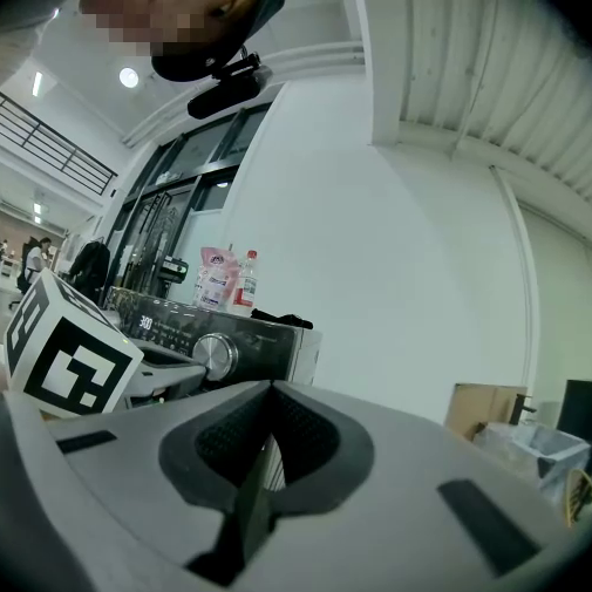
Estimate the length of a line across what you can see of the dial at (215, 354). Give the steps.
Actual size: about 6.2 cm
Endpoints: (203, 336), (229, 373)
Apparent size = sqrt((229 - 203)^2 + (373 - 336)^2) = 45 px
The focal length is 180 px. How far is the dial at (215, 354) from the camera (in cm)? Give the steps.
Distance from the camera = focal length * actual size / apparent size = 180 * 6.2 / 45 = 24.8 cm
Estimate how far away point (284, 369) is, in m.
0.225
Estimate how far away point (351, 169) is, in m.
1.082
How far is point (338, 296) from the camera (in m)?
0.967
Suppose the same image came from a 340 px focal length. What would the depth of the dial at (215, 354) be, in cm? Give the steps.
Distance from the camera = focal length * actual size / apparent size = 340 * 6.2 / 45 = 46.8 cm
